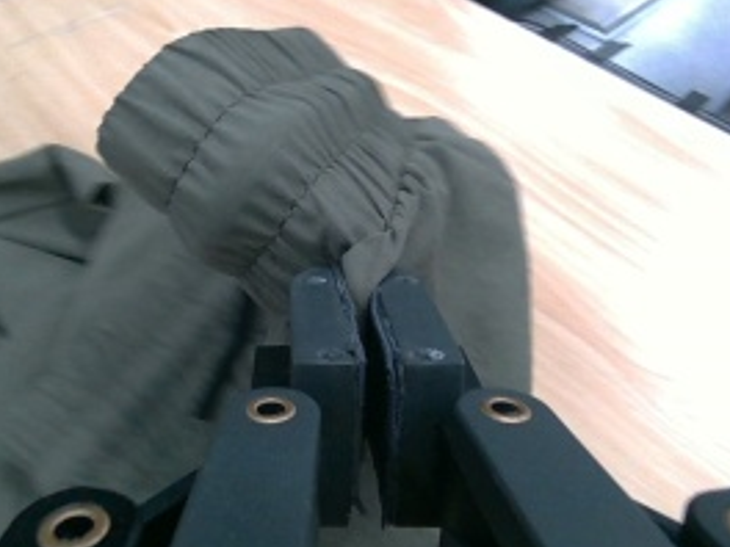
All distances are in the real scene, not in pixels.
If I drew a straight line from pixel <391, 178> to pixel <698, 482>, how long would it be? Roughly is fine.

20 cm.

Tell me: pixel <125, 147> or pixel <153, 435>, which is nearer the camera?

Pixel <125, 147>.

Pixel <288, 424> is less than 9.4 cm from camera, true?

Yep.

